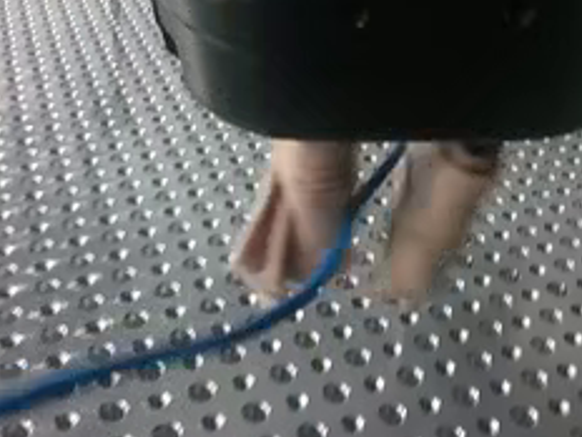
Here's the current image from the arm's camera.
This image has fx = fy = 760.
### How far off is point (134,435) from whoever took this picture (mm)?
It's roughly 235 mm from the lens.

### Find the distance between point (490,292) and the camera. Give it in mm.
310 mm.

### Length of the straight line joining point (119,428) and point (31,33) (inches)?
About 14.9 in apart.

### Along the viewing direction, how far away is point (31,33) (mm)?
539 mm.

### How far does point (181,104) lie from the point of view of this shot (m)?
0.456 m.

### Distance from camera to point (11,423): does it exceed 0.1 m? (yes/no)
Yes

